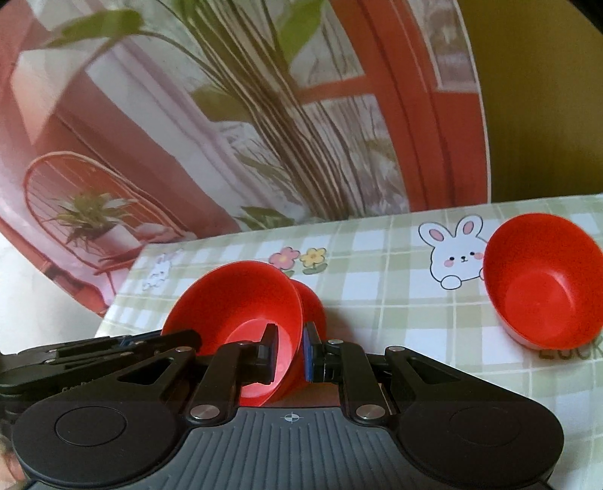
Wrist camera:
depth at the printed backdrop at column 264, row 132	12 in.
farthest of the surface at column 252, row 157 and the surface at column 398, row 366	The surface at column 252, row 157.
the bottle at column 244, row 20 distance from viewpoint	Not in this picture.
